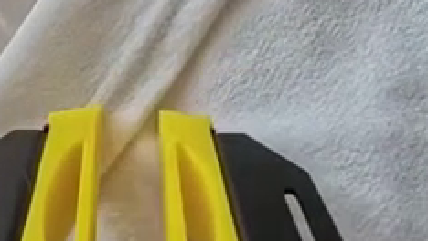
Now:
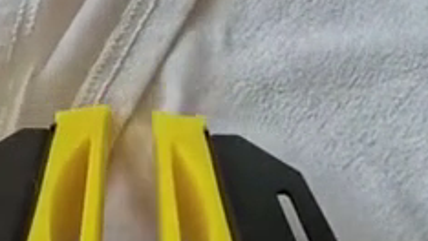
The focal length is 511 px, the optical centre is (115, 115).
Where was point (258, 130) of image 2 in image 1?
hidden
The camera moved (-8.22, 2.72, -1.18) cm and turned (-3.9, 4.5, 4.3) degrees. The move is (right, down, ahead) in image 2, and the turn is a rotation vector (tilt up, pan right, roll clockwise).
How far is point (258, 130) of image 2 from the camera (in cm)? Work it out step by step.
Same point in image 1: hidden, so can't triangulate
Estimated depth ≈ 31.3 cm
